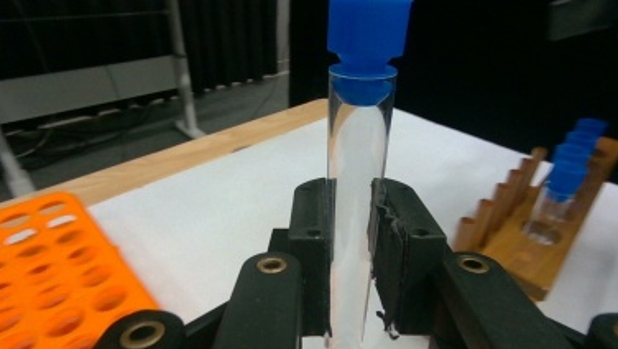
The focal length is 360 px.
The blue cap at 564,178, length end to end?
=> That's around 21 millimetres.
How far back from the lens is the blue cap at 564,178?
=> 188 millimetres or so.
